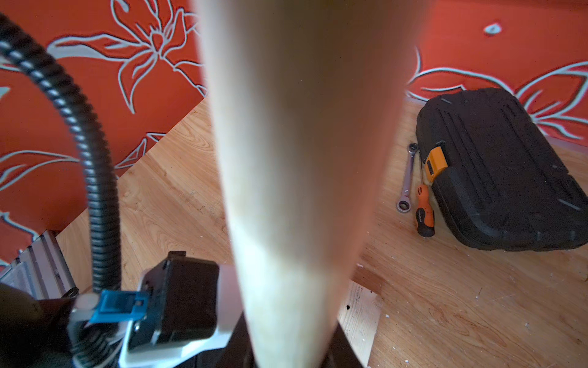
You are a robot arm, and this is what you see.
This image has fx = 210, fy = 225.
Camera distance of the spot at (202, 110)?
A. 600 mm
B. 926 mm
A

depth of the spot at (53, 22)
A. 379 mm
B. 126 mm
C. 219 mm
A

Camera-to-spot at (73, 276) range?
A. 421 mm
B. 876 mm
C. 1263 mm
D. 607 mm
A

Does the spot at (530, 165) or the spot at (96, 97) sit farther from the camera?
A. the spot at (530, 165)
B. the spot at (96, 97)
B

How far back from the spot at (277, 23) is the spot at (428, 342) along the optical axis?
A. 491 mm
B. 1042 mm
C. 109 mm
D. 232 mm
D

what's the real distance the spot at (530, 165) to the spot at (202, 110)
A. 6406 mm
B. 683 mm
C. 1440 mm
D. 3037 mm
B

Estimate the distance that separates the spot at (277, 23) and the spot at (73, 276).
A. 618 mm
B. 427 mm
A

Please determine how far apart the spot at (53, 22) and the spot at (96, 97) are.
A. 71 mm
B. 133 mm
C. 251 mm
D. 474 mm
B

